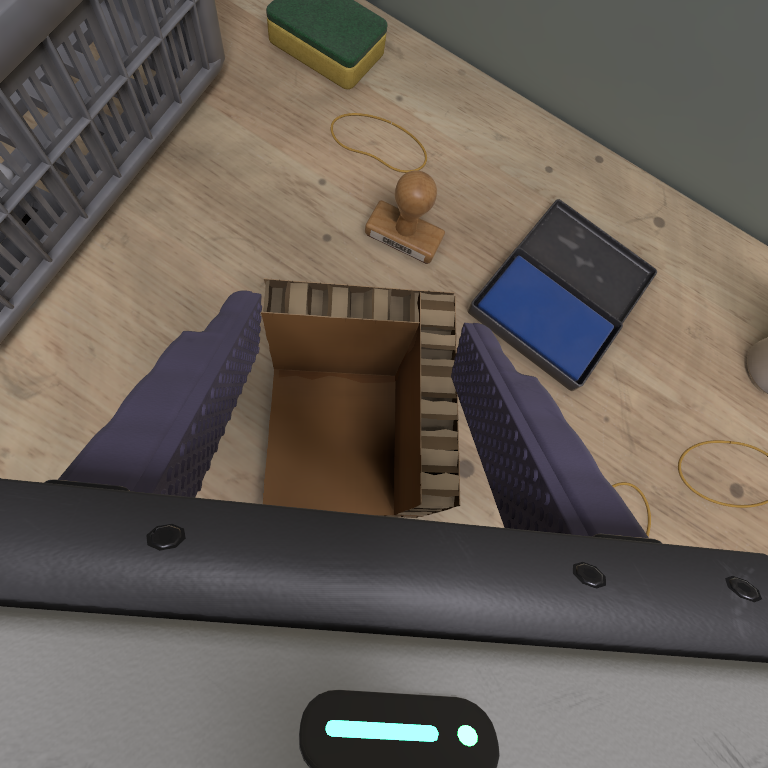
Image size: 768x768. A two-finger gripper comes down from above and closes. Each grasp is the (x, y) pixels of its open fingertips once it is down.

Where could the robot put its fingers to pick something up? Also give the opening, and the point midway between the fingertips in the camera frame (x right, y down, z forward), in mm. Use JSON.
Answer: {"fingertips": [[370, 182], [456, 227]], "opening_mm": 75, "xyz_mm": [23, -138, 411]}

